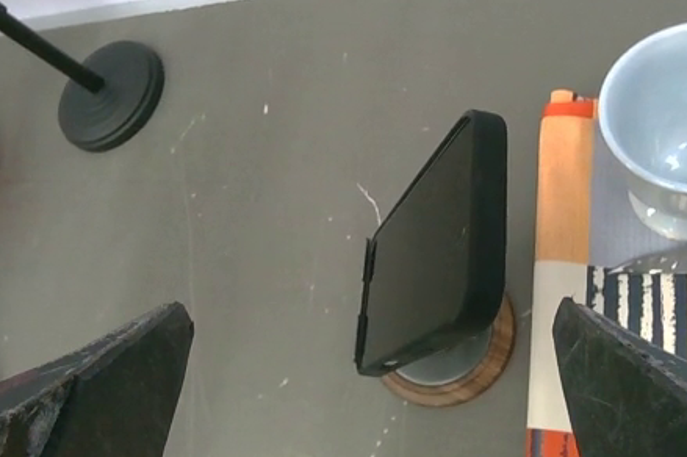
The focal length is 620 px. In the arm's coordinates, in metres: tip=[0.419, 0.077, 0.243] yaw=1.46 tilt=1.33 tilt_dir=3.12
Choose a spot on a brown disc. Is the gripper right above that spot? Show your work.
Brown disc: at (459, 392)
Spot straight below the gripper: (524, 432)
Offset right in the image ≈ -0.034 m
Offset up in the image ≈ 0.022 m
Image right, in the arm's axes = (cos(yaw), sin(yaw)) = (cos(1.46), sin(1.46)) = (0.111, 0.994)
Image up, in the arm's axes = (-sin(yaw), cos(yaw)) = (-0.994, 0.111)
Move = offset right · image right + offset up · image up = -0.034 · (0.111, 0.994) + 0.022 · (-0.994, 0.111) = (-0.026, -0.031) m
Goal = tip + move = (0.419, 0.077) + (-0.026, -0.031) = (0.393, 0.046) m
Length of the move = √((-0.026)² + (-0.031)²) = 0.040 m
Lined up (within 0.02 m)? 0.040 ≥ 0.02, so no
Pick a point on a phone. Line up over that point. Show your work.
Phone: at (435, 259)
Spot straight below the gripper: (524, 432)
Offset right in the image ≈ 0.001 m
Offset up in the image ≈ 0.037 m
Image right, in the arm's axes = (cos(yaw), sin(yaw)) = (cos(1.46), sin(1.46)) = (0.111, 0.994)
Image up, in the arm's axes = (-sin(yaw), cos(yaw)) = (-0.994, 0.111)
Move = offset right · image right + offset up · image up = 0.001 · (0.111, 0.994) + 0.037 · (-0.994, 0.111) = (-0.037, 0.005) m
Goal = tip + move = (0.419, 0.077) + (-0.037, 0.005) = (0.382, 0.082) m
Length of the move = √((-0.037)² + 0.005²) = 0.037 m
Lined up before moving (within 0.02 m)? 0.037 ≥ 0.02, so no
